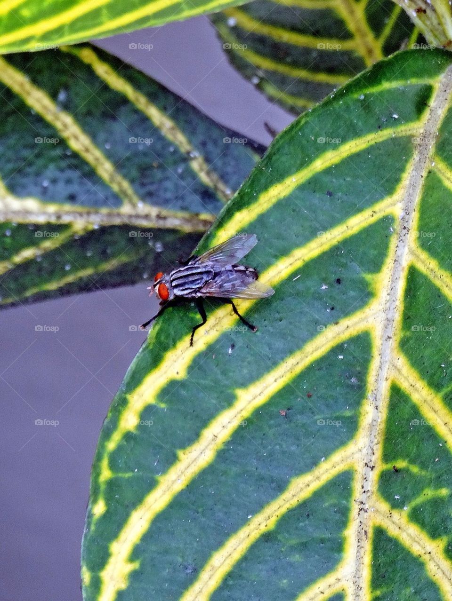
Tell me by how much the point at (308, 4) is farther from the camera than the point at (317, 361).
1) 2 centimeters 2) 1 centimeter 3) 5 centimeters 4) 10 centimeters
=> 1)
Does the fly sit beyond the 6 centimeters mark from the camera?
1) Yes 2) No
=> 1)
Has the point at (354, 214) got more than 10 centimeters of space between it and the camera?
1) No 2) Yes
=> 1)
How far is it from the fly seen at (212, 279) over to the point at (317, 361)?
1) 2 centimeters 2) 1 centimeter
=> 1)
Measure the straight-line distance from the point at (354, 214) to the point at (308, 4).
1) 2 centimeters 2) 3 centimeters 3) 6 centimeters 4) 1 centimeter
=> 2)
If I'm looking through this camera, how far away is the point at (226, 496)?
1) 57 centimeters 2) 8 centimeters 3) 30 centimeters 4) 15 centimeters
=> 2)
